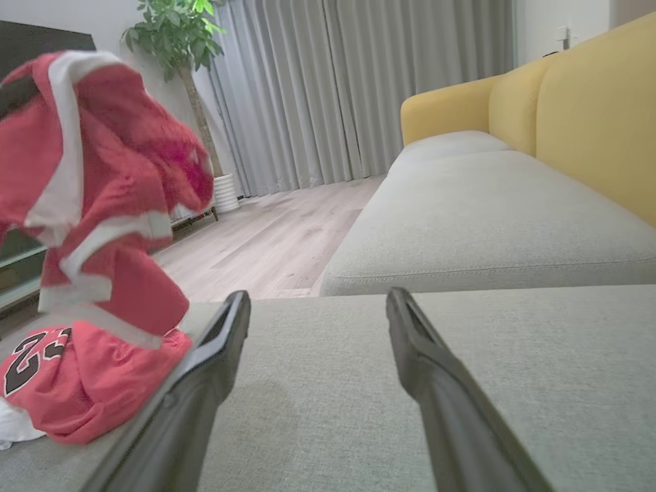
Question: Between point 561,423 and the yellow sofa backrest at 627,137, what's closest to the camera?
Answer: point 561,423

Question: How far away does the potted plant at 176,26 sit from the point where this was shot, in m?
Answer: about 2.82 m

Question: between point 303,64 and point 473,306 which is further from camera
Answer: point 303,64

Question: Point 370,47 — depth, in m?
Answer: about 3.27 m

Question: Is point 389,128 or is point 653,426 the farther one from the camera?
Answer: point 389,128

Question: How far back from the lens is point 410,28, in m?
Answer: about 3.15 m

Question: Please compute the straight-line distance between point 389,128 and point 561,423. Answer in m.
Answer: about 3.55 m

Question: What's the length of the vector from point 473,306 to the potted plant at 176,26, in m?
Answer: about 3.39 m

